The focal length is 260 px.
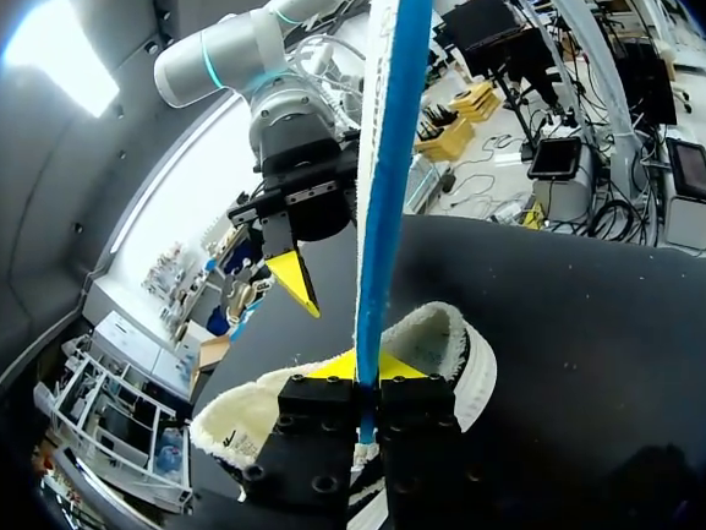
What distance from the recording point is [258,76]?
0.240 metres

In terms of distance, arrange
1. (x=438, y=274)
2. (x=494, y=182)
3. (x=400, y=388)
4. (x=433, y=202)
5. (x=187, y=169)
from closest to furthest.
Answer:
(x=400, y=388) < (x=438, y=274) < (x=494, y=182) < (x=433, y=202) < (x=187, y=169)

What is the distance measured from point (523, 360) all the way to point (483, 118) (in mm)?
2567

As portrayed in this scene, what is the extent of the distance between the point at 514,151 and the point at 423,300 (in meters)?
1.785

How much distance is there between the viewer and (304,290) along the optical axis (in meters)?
0.149

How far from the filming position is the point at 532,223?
0.983 metres

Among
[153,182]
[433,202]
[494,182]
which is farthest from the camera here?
[153,182]

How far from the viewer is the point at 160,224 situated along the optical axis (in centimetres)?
366.3

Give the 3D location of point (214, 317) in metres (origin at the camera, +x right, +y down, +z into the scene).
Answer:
(-2.261, 0.861, 3.736)

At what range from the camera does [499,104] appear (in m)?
1.956

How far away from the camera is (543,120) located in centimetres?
117.2

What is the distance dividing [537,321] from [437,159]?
215.1cm

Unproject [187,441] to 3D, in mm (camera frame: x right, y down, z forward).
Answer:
(-2064, 2161, 2125)

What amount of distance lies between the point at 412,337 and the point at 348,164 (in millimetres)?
130

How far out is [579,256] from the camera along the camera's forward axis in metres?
0.137

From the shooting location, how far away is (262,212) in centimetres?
18.5

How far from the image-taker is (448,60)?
436.4 centimetres

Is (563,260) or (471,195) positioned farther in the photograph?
(471,195)

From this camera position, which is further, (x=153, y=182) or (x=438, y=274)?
(x=153, y=182)

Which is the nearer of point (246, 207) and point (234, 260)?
point (246, 207)

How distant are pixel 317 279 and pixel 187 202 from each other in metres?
4.566

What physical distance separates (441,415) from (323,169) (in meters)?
0.169

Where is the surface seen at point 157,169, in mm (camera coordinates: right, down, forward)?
(-3333, -1565, 3214)
